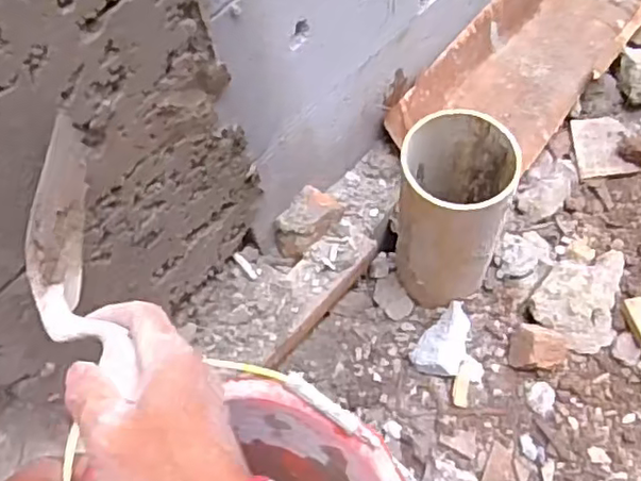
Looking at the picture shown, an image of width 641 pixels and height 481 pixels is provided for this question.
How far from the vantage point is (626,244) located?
0.837 metres

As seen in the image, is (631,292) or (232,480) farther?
(631,292)

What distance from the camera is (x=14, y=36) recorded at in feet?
1.279

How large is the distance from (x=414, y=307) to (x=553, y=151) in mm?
317

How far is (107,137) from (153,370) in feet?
0.683

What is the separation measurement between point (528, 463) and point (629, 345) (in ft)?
0.631

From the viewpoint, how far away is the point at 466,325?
797 millimetres

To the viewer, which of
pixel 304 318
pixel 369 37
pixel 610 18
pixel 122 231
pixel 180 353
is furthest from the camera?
pixel 610 18

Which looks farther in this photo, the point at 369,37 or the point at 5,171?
the point at 369,37

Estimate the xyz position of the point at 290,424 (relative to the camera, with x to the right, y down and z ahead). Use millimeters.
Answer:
(-25, 166, 607)

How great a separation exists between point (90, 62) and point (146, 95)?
6.3cm

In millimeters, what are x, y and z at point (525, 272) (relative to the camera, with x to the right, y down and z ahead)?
(258, 41, 805)

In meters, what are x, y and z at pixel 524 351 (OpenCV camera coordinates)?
(0.235, 0.127, 0.740)

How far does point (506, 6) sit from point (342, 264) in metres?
0.451

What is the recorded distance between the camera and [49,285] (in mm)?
405

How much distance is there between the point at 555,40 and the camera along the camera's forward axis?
940 millimetres

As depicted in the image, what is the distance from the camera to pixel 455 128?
2.142ft

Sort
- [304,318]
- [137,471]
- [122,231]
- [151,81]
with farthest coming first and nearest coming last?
[304,318], [122,231], [151,81], [137,471]

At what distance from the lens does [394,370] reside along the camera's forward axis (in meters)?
0.799

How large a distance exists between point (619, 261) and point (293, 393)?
1.593ft

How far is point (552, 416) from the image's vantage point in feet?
2.472

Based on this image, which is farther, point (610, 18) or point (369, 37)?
point (610, 18)

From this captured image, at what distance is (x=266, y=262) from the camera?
82.3 centimetres
